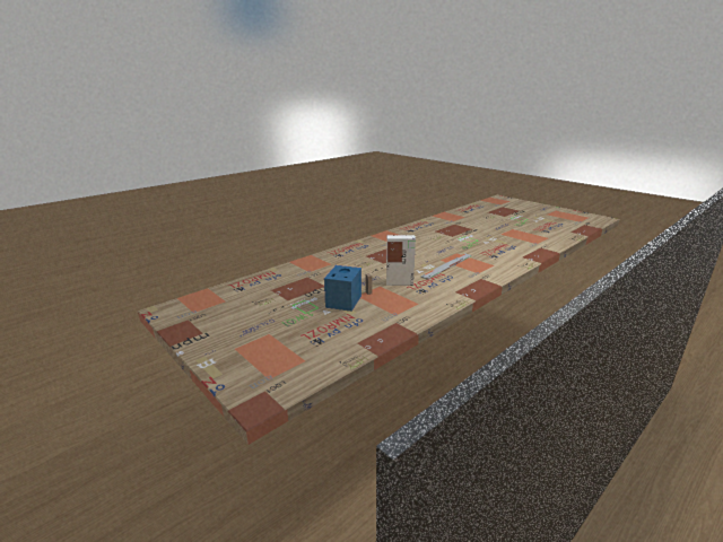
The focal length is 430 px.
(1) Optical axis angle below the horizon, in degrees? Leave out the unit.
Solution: 24
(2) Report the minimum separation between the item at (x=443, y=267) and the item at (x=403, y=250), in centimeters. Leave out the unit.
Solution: 3.6
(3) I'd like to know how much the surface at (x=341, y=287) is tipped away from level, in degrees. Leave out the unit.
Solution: 90
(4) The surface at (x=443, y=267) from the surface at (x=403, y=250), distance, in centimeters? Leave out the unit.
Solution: 18.9
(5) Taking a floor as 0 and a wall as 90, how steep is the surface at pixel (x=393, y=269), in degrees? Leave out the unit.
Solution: 90
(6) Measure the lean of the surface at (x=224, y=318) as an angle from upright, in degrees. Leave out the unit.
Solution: 90
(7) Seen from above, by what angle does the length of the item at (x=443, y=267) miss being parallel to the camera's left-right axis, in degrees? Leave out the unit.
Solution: 46
